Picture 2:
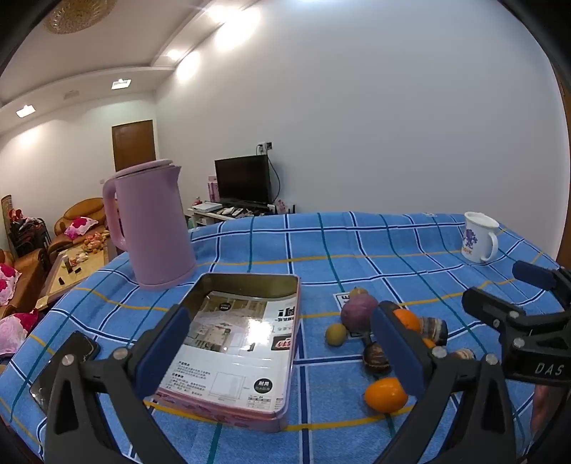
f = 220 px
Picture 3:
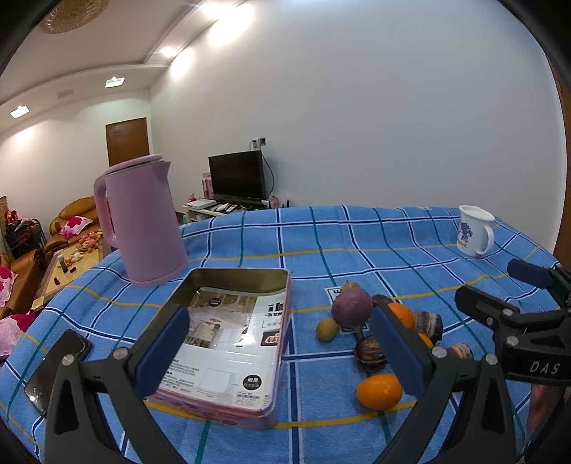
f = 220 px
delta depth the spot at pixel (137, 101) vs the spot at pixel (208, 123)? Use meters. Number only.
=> 0.74
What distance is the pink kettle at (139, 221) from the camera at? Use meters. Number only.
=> 0.32
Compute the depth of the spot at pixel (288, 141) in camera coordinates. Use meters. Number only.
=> 1.68
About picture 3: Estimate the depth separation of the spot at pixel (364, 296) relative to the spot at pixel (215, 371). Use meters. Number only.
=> 0.03
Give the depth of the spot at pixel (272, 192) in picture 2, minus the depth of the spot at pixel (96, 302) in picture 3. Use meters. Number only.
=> 1.73
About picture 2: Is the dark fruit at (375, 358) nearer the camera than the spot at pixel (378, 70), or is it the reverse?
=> dark fruit at (375, 358)
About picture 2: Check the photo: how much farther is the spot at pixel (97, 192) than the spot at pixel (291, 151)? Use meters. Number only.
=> 1.16
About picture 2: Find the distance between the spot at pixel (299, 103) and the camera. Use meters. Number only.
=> 1.52
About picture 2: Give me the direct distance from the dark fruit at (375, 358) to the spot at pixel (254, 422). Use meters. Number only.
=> 0.13
